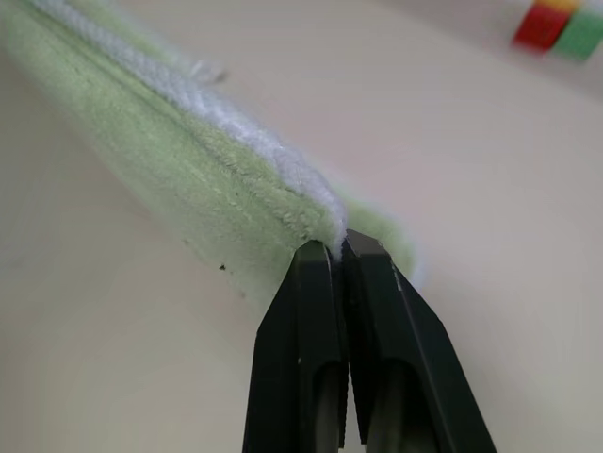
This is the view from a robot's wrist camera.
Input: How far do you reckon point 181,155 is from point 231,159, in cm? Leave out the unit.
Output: 2.0
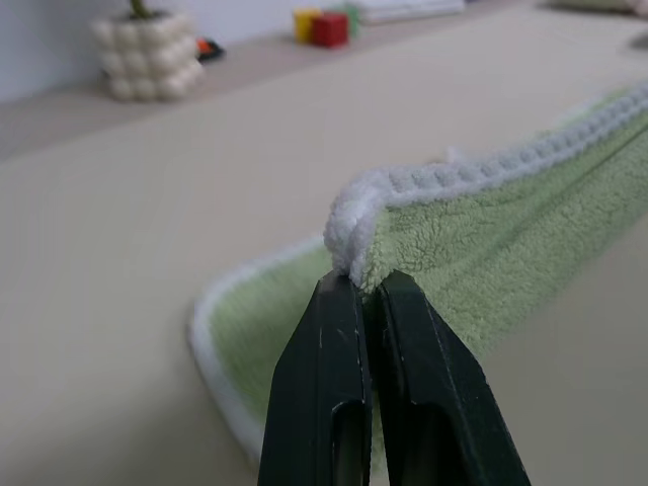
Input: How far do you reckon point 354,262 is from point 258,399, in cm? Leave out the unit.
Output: 10.2
